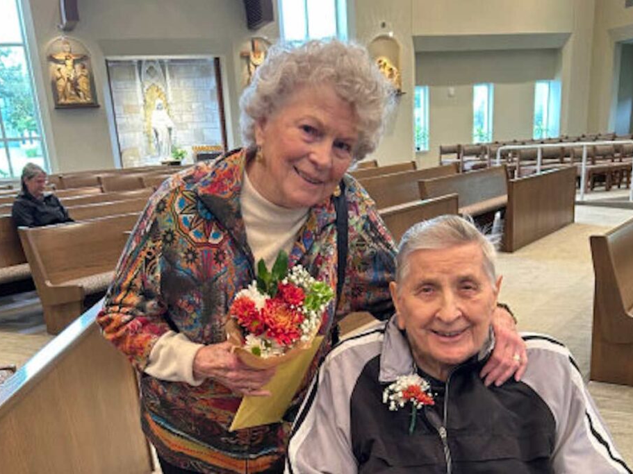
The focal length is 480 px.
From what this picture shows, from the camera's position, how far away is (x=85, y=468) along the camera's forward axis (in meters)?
1.52

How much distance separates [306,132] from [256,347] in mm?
444

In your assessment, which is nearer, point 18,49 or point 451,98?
point 18,49

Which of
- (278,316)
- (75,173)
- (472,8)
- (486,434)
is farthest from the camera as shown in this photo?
(472,8)

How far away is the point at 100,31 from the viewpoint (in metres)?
10.0

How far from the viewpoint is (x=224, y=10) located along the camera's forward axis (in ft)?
35.7

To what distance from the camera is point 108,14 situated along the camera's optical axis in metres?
10.1

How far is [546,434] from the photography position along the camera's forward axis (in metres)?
1.07

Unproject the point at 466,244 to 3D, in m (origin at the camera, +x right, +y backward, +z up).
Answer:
(0.35, -1.13, -0.02)

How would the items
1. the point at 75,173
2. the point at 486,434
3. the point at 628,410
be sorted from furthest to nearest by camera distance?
the point at 75,173, the point at 628,410, the point at 486,434

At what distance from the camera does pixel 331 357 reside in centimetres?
120

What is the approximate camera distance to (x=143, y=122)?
493 inches

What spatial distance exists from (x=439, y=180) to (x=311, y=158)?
3.82 m

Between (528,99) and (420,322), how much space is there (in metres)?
15.8

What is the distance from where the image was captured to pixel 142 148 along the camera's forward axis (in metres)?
12.5

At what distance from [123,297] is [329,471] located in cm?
61

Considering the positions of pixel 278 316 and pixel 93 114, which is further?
pixel 93 114

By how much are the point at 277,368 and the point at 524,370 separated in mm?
576

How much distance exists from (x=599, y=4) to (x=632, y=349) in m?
15.0

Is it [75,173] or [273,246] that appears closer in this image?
[273,246]

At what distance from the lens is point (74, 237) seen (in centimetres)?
338

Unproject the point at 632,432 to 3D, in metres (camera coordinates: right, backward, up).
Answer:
(1.32, -2.00, -0.81)

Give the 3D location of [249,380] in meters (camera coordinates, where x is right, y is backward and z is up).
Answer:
(-0.13, -0.95, -0.28)
